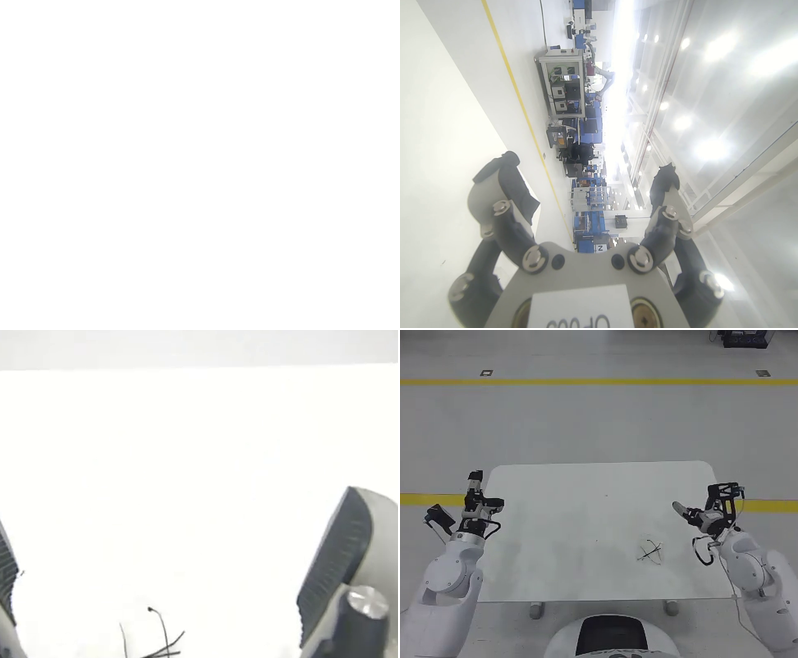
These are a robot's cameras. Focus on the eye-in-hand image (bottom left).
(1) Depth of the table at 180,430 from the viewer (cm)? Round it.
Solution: 50
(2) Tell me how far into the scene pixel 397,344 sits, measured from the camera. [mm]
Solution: 1398
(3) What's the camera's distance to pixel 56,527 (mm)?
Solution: 453
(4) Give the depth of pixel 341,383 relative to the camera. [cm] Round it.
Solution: 49
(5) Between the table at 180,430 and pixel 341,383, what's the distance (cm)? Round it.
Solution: 23
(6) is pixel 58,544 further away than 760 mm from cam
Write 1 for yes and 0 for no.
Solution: 0
